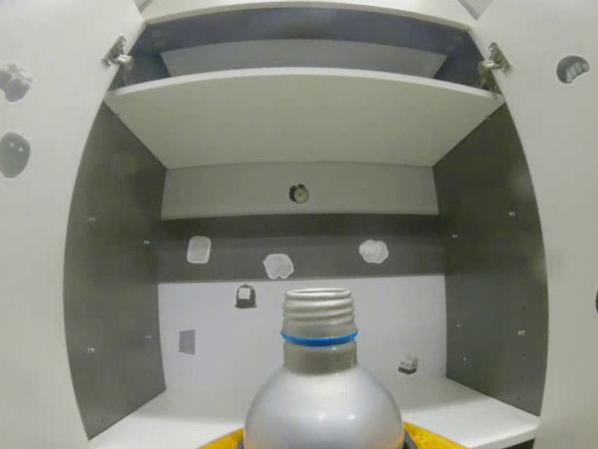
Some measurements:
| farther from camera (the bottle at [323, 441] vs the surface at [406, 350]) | the surface at [406, 350] |
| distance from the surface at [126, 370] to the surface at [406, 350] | 0.42 m |
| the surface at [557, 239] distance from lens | 0.23 m |
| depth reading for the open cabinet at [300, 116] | 0.41 m |
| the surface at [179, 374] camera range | 0.44 m |
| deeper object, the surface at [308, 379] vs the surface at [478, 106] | the surface at [478, 106] |
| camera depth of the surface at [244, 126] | 0.43 m |
